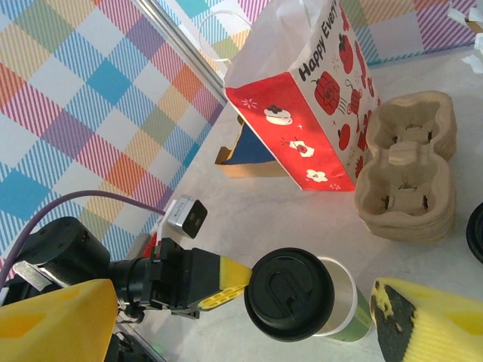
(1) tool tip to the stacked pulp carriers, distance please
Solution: Around 14.4 inches.
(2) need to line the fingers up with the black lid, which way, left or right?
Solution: Right.
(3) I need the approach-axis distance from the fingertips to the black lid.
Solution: Around 5.2 inches.
